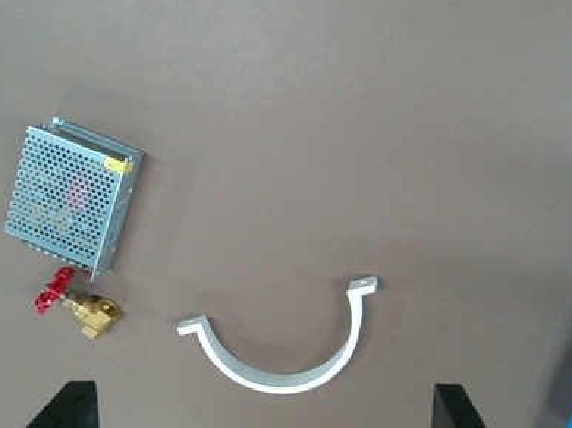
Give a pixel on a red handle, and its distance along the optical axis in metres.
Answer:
[47, 299], 0.562 metres

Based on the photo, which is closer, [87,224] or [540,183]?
[540,183]

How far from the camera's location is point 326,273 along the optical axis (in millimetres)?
545

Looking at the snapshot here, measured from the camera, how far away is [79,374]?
619mm

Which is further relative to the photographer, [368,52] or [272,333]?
[272,333]

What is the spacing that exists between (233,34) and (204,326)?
11.01 inches

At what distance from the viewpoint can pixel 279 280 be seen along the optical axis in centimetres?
55.5

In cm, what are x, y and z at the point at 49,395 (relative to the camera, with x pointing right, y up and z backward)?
(-25.9, -19.8, -63.1)

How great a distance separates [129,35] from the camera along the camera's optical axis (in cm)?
52.6

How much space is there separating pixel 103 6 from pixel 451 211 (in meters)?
0.371

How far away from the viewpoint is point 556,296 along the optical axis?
511 millimetres

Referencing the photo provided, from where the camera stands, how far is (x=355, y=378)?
56.4cm

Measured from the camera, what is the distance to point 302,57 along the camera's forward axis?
503 mm

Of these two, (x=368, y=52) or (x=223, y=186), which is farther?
(x=223, y=186)

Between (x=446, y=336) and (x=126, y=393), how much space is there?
339 millimetres

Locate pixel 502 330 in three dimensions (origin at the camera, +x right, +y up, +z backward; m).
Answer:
(0.202, -0.109, -0.527)

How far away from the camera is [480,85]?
48.2 centimetres

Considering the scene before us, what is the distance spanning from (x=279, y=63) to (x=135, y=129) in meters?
0.153
